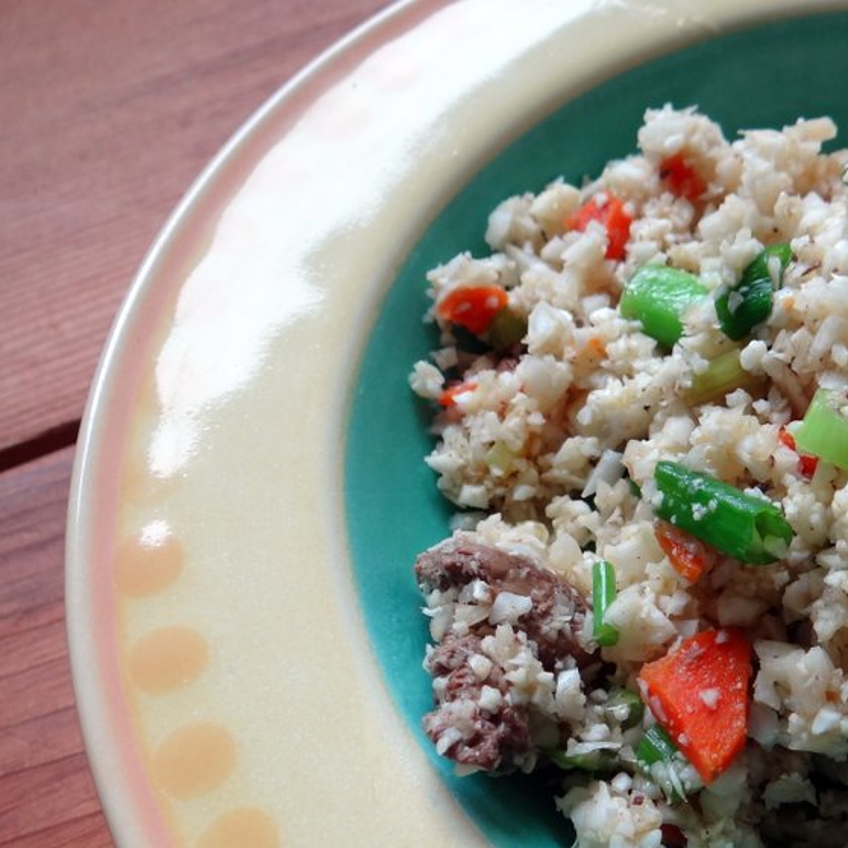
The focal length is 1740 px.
I'm about to grab the green herb piece at (722,515). How wide is it?

0.6 cm

In the real world, how long is the green herb piece at (722,515)?

1.5 cm

What distance separates the green herb piece at (722,515) from the camera?
a: 38.0 cm
b: 17.7 cm
c: 3.8 cm
d: 8.2 cm

b

